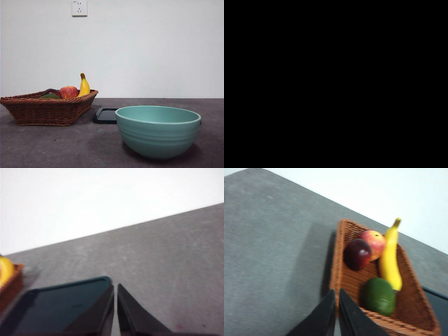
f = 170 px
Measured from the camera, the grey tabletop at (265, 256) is 32.3 cm away.
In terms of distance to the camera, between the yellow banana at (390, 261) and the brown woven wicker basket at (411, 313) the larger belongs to the yellow banana.
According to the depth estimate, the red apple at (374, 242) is 40.0 cm from the camera.
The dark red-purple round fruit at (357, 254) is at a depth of 35.8 cm.
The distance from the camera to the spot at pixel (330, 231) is 50.5 cm.
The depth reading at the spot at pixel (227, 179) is 47.8 cm.
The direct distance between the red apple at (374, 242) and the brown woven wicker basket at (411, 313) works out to 16.4 cm.
